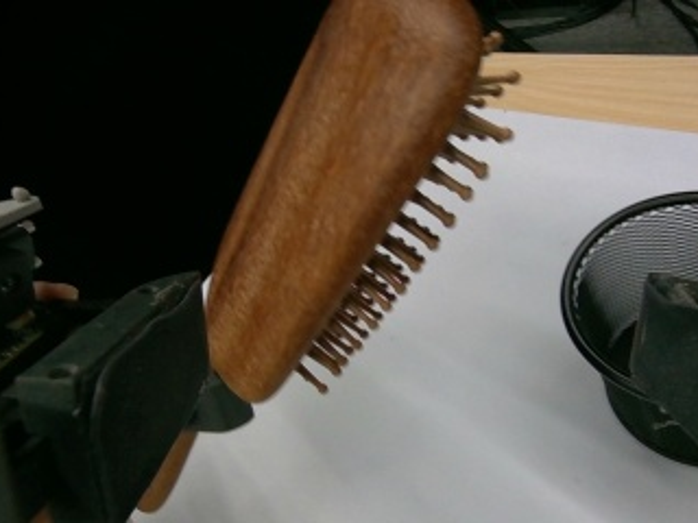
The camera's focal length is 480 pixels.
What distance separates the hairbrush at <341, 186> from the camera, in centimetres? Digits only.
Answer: 10.9
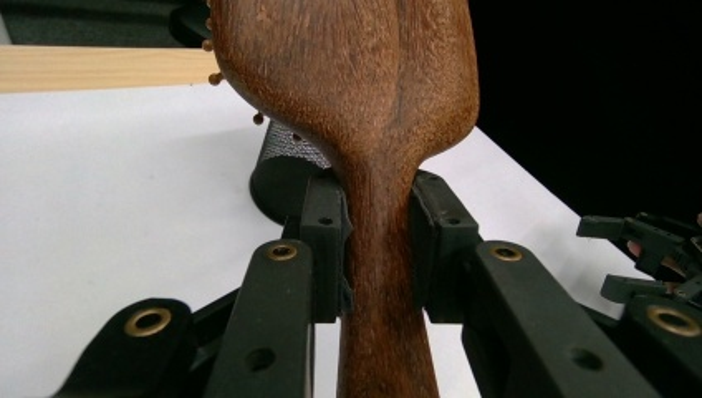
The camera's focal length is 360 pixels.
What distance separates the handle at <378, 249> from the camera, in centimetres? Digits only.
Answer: 8.8
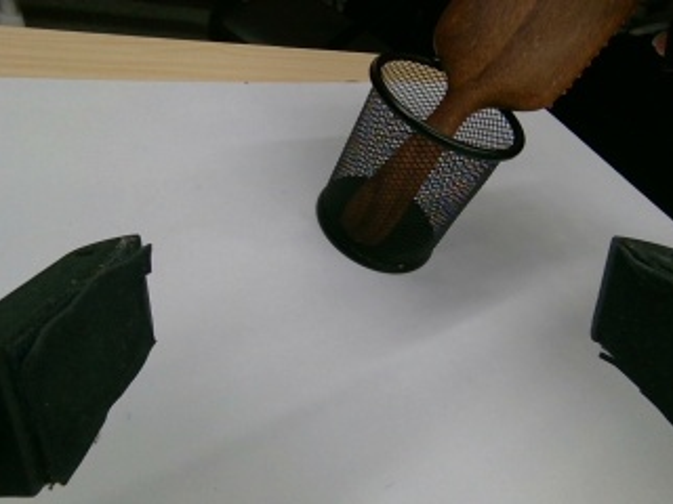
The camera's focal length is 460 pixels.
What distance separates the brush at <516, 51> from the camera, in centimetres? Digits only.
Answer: 24.3
